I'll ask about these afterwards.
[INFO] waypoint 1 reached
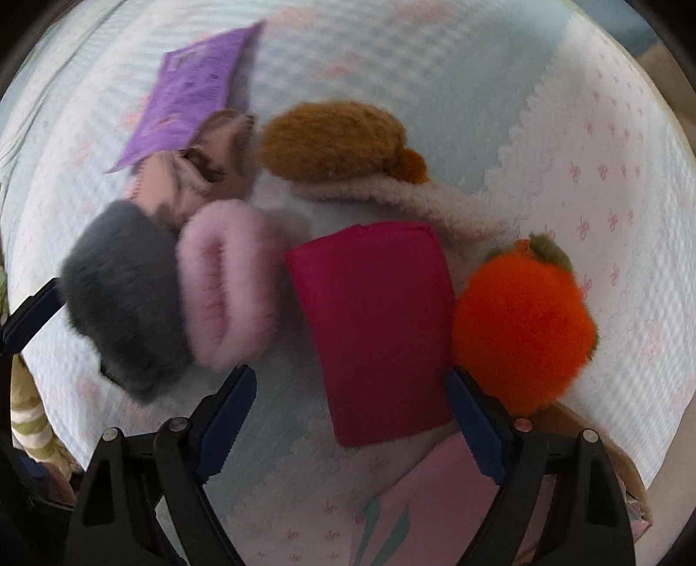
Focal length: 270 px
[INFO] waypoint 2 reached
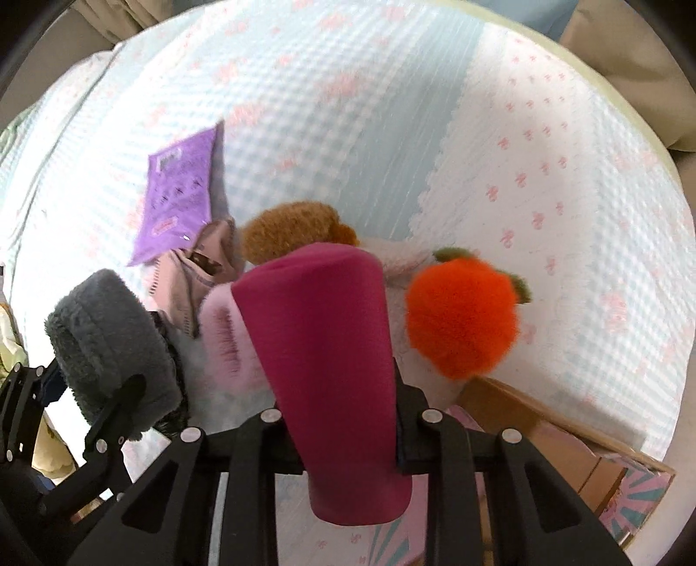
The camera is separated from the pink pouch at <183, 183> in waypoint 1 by 11 cm.
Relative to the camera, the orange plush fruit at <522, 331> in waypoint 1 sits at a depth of 8 cm.
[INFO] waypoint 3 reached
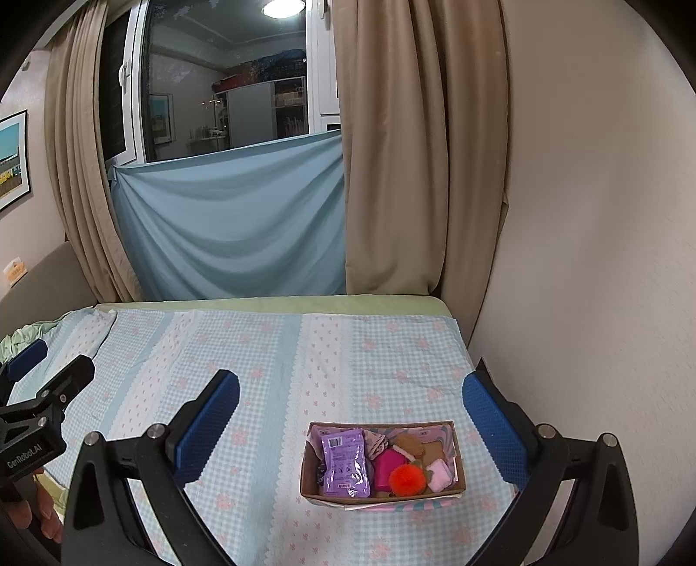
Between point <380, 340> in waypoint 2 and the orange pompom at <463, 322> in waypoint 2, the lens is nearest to point <380, 340> in waypoint 2.
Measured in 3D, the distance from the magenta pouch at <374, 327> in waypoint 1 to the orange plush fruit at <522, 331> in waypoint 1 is 5 cm.
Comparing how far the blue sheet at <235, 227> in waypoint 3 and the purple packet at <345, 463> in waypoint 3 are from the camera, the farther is the blue sheet.
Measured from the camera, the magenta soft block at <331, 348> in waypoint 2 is 6 cm away.
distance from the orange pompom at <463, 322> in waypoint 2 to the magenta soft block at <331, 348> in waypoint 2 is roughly 14 cm
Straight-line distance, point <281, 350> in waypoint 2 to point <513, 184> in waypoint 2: 27 cm.
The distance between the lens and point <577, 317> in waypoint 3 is 49 cm.
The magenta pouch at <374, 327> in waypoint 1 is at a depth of 9 cm.
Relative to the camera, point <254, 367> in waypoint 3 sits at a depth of 79 cm.
